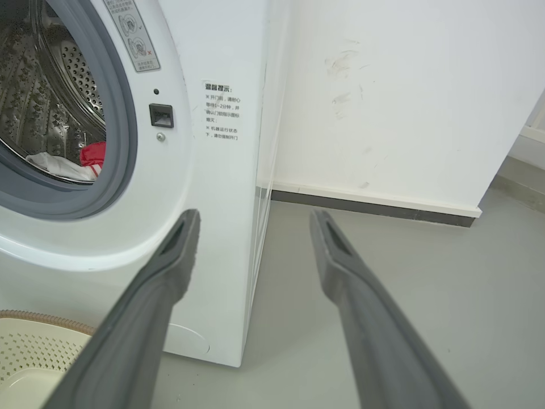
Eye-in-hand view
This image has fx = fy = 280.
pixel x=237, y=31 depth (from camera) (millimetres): 199
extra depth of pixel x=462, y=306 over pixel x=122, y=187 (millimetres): 384
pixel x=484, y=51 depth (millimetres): 675
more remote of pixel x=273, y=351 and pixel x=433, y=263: pixel x=433, y=263
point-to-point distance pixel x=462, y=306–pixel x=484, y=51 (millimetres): 613
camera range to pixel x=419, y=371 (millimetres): 56
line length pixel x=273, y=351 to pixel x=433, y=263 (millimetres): 526
